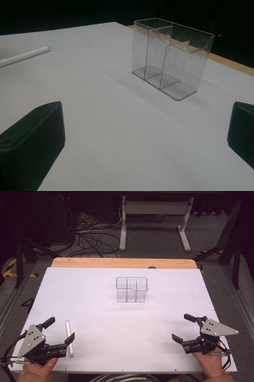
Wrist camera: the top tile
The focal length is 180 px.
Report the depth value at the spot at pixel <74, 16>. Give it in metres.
around 0.841 m
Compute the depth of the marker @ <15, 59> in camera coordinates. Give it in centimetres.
around 39.0 cm
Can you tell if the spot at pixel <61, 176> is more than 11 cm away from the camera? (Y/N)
Y
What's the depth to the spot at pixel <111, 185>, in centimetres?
around 17.9 cm
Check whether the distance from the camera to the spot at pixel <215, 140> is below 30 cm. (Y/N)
Y
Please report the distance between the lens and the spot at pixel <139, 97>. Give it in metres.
around 0.311 m
